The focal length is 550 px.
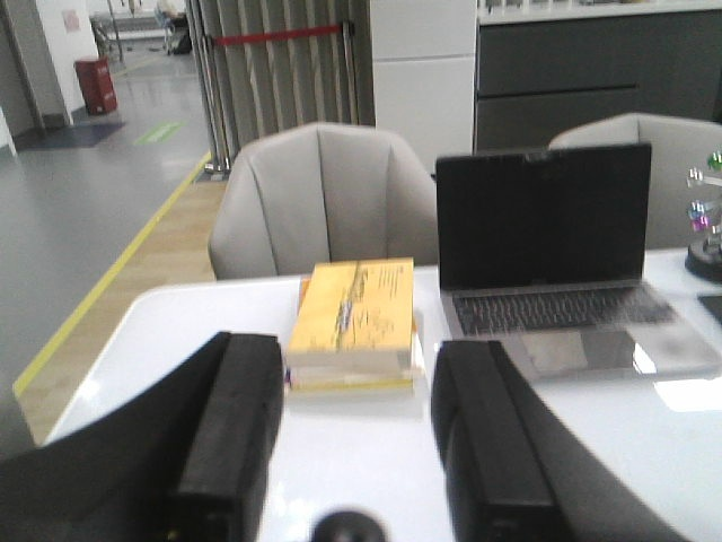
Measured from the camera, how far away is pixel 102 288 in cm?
246.8

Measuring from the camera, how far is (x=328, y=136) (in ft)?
3.776

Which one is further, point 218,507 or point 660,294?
point 660,294

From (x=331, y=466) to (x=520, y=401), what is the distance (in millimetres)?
510

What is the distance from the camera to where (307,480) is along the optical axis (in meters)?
0.545

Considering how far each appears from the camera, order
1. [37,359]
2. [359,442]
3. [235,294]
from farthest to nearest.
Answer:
[37,359] → [235,294] → [359,442]

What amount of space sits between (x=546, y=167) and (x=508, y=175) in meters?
0.053

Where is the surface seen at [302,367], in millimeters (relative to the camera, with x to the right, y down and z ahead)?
(-68, 139, 633)

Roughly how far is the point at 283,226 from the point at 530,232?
20.79 inches

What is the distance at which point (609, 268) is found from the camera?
2.682 feet

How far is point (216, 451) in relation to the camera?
82 mm

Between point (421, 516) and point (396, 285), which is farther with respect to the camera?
point (396, 285)

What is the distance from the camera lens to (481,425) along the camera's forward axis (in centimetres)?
8.5

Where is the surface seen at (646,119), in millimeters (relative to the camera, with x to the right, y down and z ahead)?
(552, -245, 1081)

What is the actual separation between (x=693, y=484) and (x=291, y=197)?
0.831m

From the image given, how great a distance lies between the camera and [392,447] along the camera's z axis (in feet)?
1.888

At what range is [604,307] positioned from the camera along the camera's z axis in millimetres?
759

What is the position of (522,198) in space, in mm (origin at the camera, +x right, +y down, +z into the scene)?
(226, -67, 780)

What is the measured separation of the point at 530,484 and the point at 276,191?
1076mm

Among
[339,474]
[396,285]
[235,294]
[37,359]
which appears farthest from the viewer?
[37,359]

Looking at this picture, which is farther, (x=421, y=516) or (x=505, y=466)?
(x=421, y=516)

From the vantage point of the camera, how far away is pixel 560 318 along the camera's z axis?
2.438ft

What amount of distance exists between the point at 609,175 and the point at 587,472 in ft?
2.552
